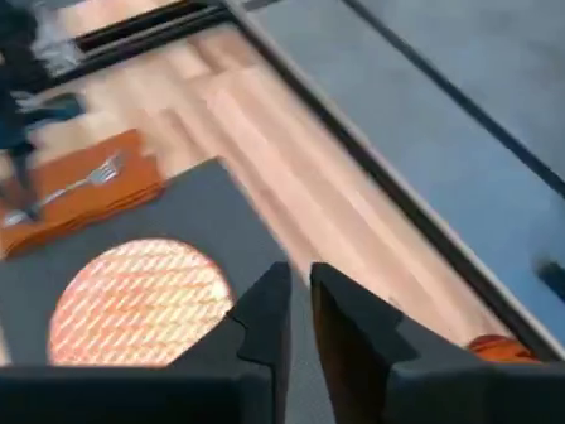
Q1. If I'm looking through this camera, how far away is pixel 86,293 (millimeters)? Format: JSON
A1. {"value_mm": 500}

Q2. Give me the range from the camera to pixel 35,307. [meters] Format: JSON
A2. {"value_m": 0.496}

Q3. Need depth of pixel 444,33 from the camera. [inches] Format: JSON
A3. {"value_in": 78.4}

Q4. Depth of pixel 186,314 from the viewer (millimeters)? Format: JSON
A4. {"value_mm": 500}

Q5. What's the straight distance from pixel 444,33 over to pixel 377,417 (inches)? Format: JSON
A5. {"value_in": 88.8}

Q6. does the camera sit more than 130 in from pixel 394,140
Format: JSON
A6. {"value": false}

